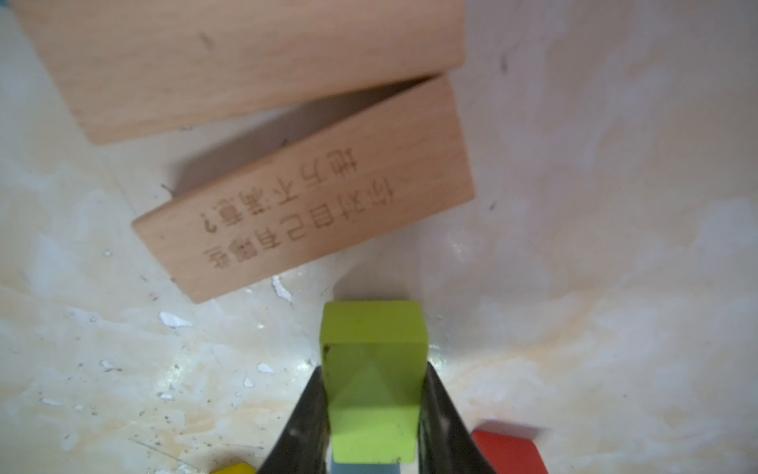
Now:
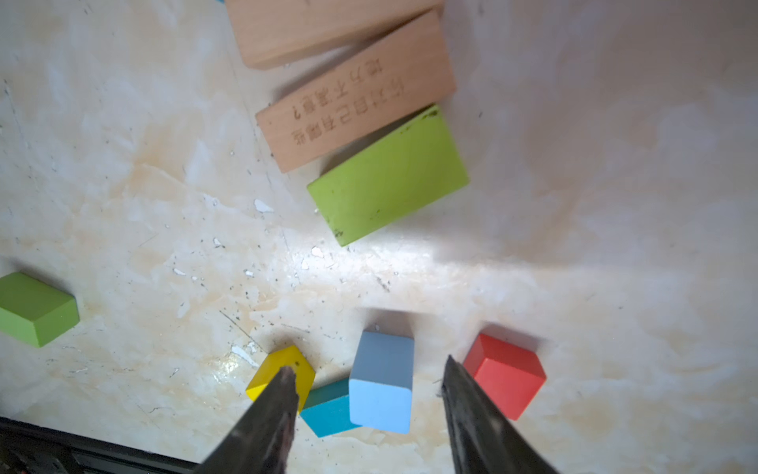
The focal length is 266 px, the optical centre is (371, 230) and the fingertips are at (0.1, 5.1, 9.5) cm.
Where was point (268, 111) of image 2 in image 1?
[155, 219]
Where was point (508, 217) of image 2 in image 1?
[515, 321]
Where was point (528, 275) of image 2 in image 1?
[533, 374]
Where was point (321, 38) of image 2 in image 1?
[242, 108]
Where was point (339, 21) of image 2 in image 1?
[272, 83]
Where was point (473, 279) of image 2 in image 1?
[471, 383]
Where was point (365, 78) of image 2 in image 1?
[327, 177]
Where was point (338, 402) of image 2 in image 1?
out of view
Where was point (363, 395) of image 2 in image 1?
out of view
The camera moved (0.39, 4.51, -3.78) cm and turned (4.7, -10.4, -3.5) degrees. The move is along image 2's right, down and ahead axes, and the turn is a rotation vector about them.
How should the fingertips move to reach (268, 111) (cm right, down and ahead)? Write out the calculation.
In image 1: (155, 219)
Lens distortion: small
Without the rotation = (155, 219) rotated by (-4.7, 10.4, 3.5) degrees = (226, 231)
Disparity in y = 231 − 111 = 120 px
Pixels from centre = 231 − 230 = 1 px
Depth = (focal length × move down − pixels from centre × move ahead) / disparity = (266 × 4.51 − 1 × (-3.78)) / 120 = (1199.66 − (-3.78)) / 120 = 1203.44 / 120 = 10.0 cm
Right of the camera ≈ -3.9 cm
Down from the camera ≈ -4.2 cm
Offset = (right, down, depth) − fingertips = (-3.9, -4.2, 10.0) − (0.1, 5.1, 9.5) = (-4.0, -9.3, 0.5) cm
Between the fingers? no
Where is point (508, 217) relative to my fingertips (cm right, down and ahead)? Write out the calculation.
In image 1: (515, 321)
Lens distortion: small
Without the rotation = (515, 321) rotated by (-4.7, 10.4, 3.5) degrees = (584, 372)
Disparity in y = 372 − 217 = 155 px
Pixels from centre = 372 − 230 = 142 px
Depth = (focal length × move down − pixels from centre × move ahead) / disparity = (266 × 4.51 − 142 × (-3.78)) / 155 = (1199.66 − (-536.76)) / 155 = 1736.42 / 155 = 11.2 cm
Right of the camera = (x − centre x) × depth / focal length = (508 − 371) × 11.2 / 266 = 5.8 cm
Down from the camera = (y − centre y) × depth / focal length = (217 − 230) × 11.2 / 266 = -0.5 cm
Offset = (right, down, depth) − fingertips = (5.8, -0.5, 11.2) − (0.1, 5.1, 9.5) = (5.7, -5.6, 1.7) cm
Between the fingers? no
